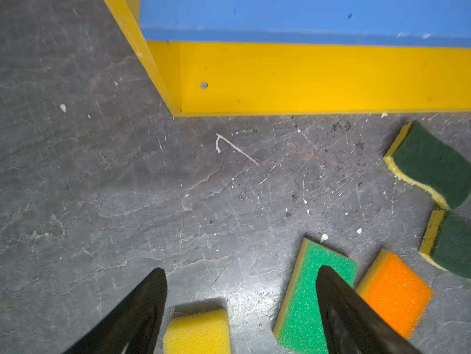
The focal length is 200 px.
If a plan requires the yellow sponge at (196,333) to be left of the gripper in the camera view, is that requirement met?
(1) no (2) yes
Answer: 2
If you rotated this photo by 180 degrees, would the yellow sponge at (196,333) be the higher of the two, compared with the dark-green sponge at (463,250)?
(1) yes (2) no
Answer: 1
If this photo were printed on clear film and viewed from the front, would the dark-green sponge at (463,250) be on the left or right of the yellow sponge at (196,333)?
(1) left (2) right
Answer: 2
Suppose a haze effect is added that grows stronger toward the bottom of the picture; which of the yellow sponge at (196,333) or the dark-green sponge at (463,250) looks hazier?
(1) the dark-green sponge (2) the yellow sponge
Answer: 2
